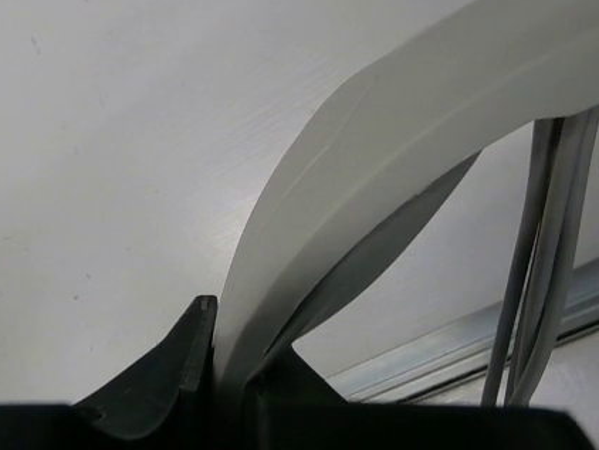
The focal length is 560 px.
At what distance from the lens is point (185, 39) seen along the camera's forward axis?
44.8cm

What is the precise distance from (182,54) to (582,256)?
1.087 feet

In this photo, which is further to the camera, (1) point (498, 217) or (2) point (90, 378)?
(2) point (90, 378)

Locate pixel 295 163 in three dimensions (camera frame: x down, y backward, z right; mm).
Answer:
(-10, -92, -1)

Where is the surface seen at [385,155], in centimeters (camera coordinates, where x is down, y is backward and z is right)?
(-0.9, -7.5, 1.1)

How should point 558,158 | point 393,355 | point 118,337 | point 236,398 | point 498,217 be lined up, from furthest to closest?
point 118,337
point 393,355
point 498,217
point 558,158
point 236,398

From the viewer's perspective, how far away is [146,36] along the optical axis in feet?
1.498

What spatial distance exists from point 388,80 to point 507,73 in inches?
0.73

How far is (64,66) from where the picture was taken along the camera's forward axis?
1.576ft

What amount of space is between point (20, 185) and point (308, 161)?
0.496m

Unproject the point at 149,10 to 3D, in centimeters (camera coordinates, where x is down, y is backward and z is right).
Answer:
(-17.5, -45.4, -12.3)

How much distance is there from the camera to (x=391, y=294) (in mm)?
422

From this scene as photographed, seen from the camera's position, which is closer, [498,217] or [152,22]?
[498,217]

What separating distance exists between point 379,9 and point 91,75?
24.7cm

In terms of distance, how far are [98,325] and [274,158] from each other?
22.8 cm

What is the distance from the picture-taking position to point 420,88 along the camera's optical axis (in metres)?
0.077

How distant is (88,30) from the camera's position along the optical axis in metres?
0.471

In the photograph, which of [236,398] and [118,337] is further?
[118,337]

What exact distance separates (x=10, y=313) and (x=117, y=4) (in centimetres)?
30.7

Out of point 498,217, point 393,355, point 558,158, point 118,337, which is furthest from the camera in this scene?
point 118,337

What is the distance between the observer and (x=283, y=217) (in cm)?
8.5

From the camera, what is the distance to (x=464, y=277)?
40.7cm

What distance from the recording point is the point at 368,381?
0.433 meters
